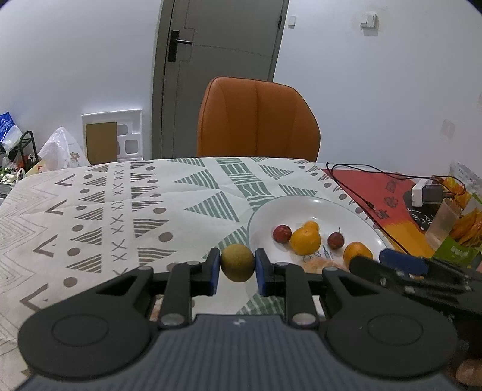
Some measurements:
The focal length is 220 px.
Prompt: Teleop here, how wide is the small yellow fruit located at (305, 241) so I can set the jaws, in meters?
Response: Maybe 0.04 meters.

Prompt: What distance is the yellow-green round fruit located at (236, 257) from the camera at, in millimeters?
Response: It's roughly 134 millimeters from the lens.

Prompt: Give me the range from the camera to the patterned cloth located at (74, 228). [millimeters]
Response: 248 millimeters from the camera.

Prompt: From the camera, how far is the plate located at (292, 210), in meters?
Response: 0.32 meters, roughly.

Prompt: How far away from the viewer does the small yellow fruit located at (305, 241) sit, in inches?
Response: It's 11 inches away.

